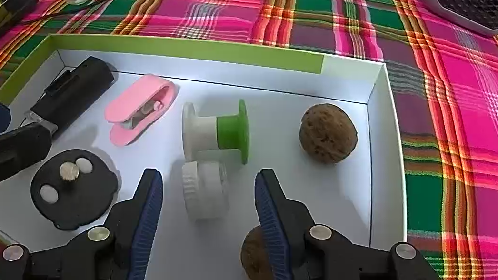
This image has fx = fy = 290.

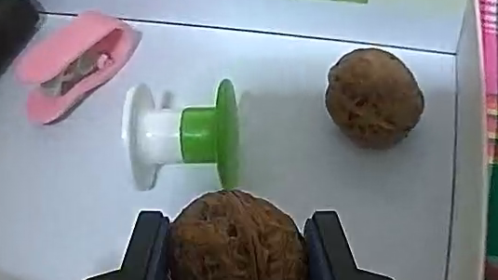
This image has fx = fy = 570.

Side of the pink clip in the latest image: left.
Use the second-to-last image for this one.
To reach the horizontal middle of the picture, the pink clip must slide right.
